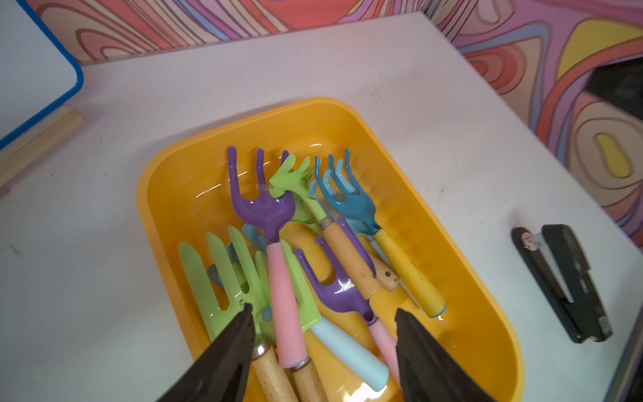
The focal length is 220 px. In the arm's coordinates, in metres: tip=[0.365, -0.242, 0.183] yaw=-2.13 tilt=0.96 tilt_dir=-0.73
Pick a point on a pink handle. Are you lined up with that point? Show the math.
Pink handle: at (289, 334)
Going straight down, the gripper lands at: (289, 322)
Gap right in the image ≈ 0.001 m
Gap up in the image ≈ -0.009 m
Image right, in the arm's axes = (cos(yaw), sin(yaw)) = (cos(-2.13), sin(-2.13)) = (-0.531, -0.848)
Image up, in the arm's axes = (-sin(yaw), cos(yaw)) = (0.848, -0.531)
Move = gap right * image right + gap up * image up = 0.001 * (-0.531, -0.848) + (-0.009) * (0.848, -0.531) = (-0.008, 0.004) m
Goal = tip + move = (0.365, -0.242) + (-0.008, 0.004) = (0.357, -0.238) m
Length of the move = sqrt((-0.008)^2 + 0.004^2) = 0.009 m
Lined up (within 0.02 m)? 0.009 < 0.02, so yes
